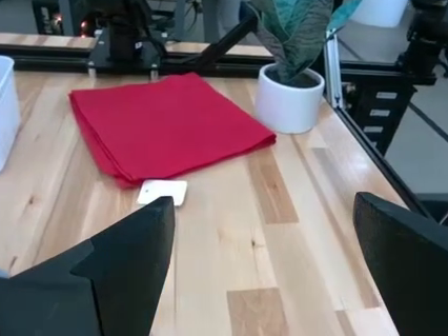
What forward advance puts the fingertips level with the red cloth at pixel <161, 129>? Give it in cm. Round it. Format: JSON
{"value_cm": 35}
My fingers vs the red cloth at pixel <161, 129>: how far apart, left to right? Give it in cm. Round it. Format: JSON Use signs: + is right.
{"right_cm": -11}
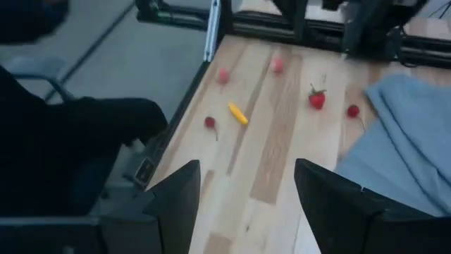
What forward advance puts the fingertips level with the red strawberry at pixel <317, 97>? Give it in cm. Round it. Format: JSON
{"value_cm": 36}
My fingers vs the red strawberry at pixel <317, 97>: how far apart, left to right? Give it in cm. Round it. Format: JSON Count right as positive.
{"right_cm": 18}
